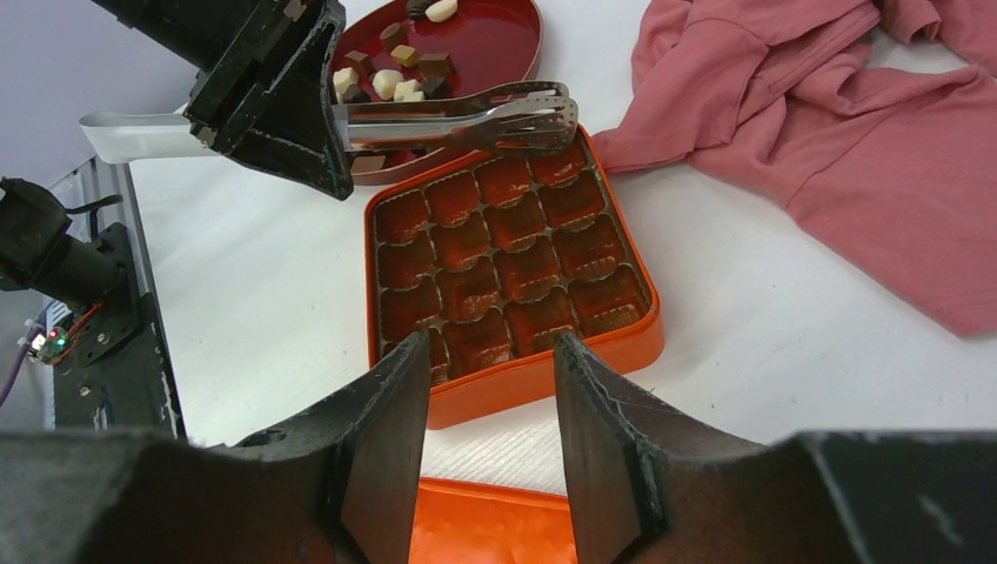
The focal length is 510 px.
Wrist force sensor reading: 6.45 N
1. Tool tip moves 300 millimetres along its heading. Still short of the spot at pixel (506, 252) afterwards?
No
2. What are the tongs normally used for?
They are normally used for picking up and serving food.
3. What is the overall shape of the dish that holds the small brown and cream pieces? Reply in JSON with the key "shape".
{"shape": "round"}
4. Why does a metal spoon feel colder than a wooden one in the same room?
Metal conducts heat away from your hand faster than wood does.
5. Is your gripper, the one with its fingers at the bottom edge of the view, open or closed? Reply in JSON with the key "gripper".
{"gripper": "open"}
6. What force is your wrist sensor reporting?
6.45 N
